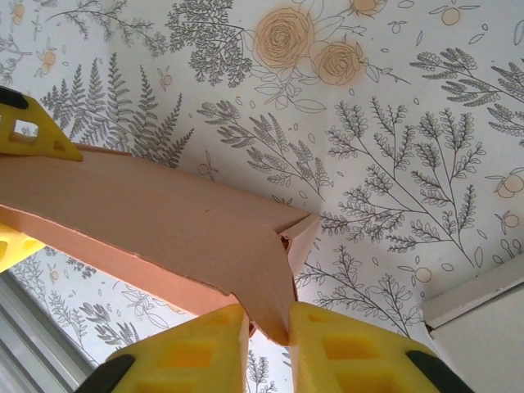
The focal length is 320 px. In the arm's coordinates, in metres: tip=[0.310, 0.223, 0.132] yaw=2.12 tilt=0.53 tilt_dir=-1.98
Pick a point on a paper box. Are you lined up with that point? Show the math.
Paper box: pixel (205, 245)
Going straight down, the gripper lands at: (268, 318)
Error right in the image ~ -0.017 m
Error up in the image ~ 0.021 m
Image right, in the arm's axes = (cos(yaw), sin(yaw)) = (cos(2.12), sin(2.12)) = (-0.522, 0.853)
Image up, in the arm's axes = (-sin(yaw), cos(yaw)) = (-0.853, -0.522)
Move = error right * image right + error up * image up = -0.017 * (-0.522, 0.853) + 0.021 * (-0.853, -0.522) = (-0.009, -0.025) m
Goal = tip + move = (0.310, 0.223) + (-0.009, -0.025) = (0.301, 0.198) m
Length of the move = sqrt((-0.009)**2 + (-0.025)**2) = 0.027 m
Lined up (within 0.02 m)? 0.027 >= 0.02, so no
